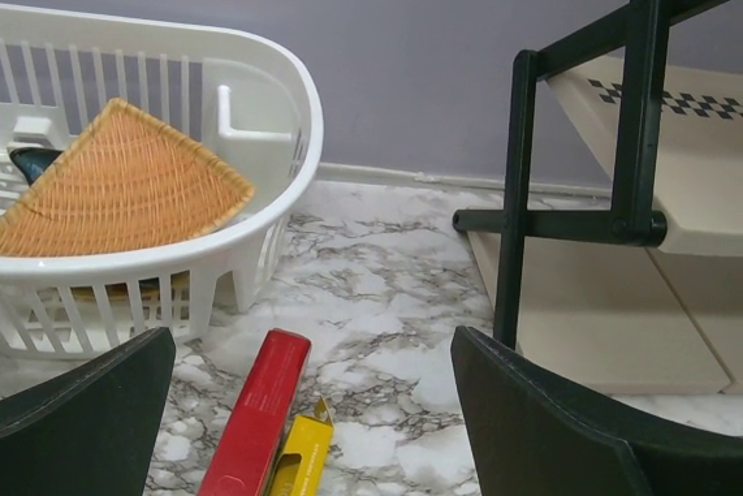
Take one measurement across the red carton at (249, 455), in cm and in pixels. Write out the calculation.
True span ≈ 4.1 cm
Edge pixels: (219, 443), (272, 465)
Apparent span = √((272 − 219)² + (465 − 443)²) = 57 px
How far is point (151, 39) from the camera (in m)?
0.520
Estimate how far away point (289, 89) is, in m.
0.520
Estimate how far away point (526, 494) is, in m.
0.097
